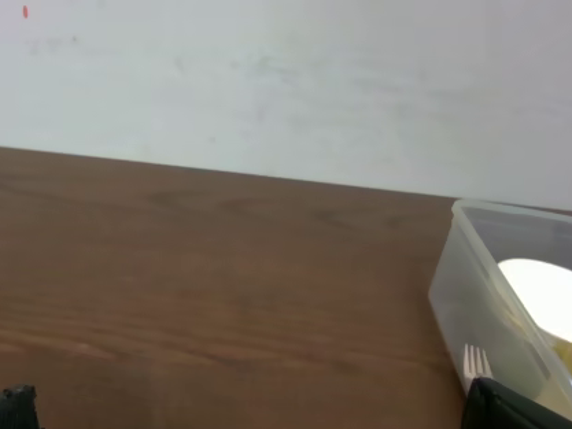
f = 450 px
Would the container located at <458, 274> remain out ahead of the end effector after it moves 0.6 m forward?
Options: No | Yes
No
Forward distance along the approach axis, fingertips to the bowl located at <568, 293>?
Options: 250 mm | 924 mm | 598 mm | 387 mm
250 mm
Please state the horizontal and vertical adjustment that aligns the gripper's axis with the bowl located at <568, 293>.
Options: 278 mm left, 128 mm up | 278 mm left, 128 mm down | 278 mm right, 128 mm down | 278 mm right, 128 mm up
278 mm right, 128 mm down
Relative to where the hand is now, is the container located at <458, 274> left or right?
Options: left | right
right
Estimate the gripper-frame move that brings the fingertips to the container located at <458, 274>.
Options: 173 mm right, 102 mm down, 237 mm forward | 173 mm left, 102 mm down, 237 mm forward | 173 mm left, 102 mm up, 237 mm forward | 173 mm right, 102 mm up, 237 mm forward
173 mm right, 102 mm down, 237 mm forward
